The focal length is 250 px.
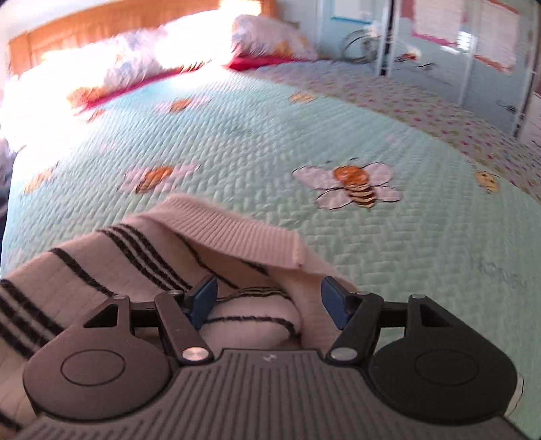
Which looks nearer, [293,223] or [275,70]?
[293,223]

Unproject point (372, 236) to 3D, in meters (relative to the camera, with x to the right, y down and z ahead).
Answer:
(0.130, 0.021, 0.307)

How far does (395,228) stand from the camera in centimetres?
31.7

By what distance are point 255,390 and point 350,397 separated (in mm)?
23

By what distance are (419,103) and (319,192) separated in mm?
830

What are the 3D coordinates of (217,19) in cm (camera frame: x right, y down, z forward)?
(-25.4, -94.0, 88.6)

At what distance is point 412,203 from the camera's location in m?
0.357

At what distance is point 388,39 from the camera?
160.6 centimetres

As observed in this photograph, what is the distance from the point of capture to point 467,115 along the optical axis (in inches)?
33.09

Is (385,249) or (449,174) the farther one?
(449,174)

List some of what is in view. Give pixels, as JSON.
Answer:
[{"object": "sweater", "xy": [111, 261]}, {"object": "wooden headboard", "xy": [102, 24]}]

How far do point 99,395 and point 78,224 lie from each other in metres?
0.378

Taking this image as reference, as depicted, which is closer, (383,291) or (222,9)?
(383,291)

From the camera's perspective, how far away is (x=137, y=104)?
71.0cm

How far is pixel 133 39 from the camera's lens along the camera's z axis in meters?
0.717

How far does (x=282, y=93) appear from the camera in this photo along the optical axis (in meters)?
0.744

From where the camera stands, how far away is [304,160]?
0.435 metres

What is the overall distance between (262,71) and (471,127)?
96.9cm
